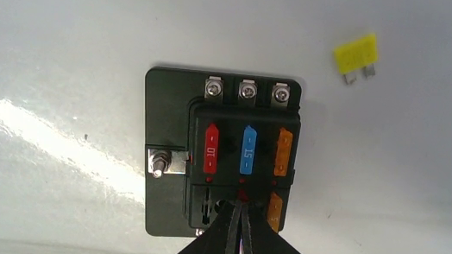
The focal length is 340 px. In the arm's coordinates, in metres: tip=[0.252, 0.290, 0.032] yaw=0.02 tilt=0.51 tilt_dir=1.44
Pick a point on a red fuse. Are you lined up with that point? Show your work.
Red fuse: at (212, 132)
Going straight down, the gripper lands at: (231, 185)
Offset right in the image ≈ -0.008 m
Offset up in the image ≈ 0.033 m
Image right, in the arm's axes = (cos(yaw), sin(yaw)) = (cos(0.02), sin(0.02)) = (1.000, 0.020)
Image up, in the arm's axes = (-sin(yaw), cos(yaw)) = (-0.020, 1.000)
Move = offset right * image right + offset up * image up = -0.008 * (1.000, 0.020) + 0.033 * (-0.020, 1.000) = (-0.009, 0.033) m
Target = tip + move = (0.252, 0.290) + (-0.009, 0.033) = (0.243, 0.323) m
Length of the move = sqrt((-0.009)^2 + 0.033^2) = 0.034 m
Lined up (within 0.02 m)? 0.034 >= 0.02, so no
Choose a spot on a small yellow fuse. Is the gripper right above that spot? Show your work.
Small yellow fuse: at (358, 54)
Going straight down, the gripper lands at: (231, 185)
Offset right in the image ≈ 0.058 m
Offset up in the image ≈ 0.062 m
Image right, in the arm's axes = (cos(yaw), sin(yaw)) = (cos(0.02), sin(0.02)) = (1.000, 0.020)
Image up, in the arm's axes = (-sin(yaw), cos(yaw)) = (-0.020, 1.000)
Move = offset right * image right + offset up * image up = 0.058 * (1.000, 0.020) + 0.062 * (-0.020, 1.000) = (0.057, 0.063) m
Target = tip + move = (0.252, 0.290) + (0.057, 0.063) = (0.309, 0.353) m
Length of the move = sqrt(0.057^2 + 0.063^2) = 0.085 m
Lined up (within 0.02 m)? 0.085 >= 0.02, so no
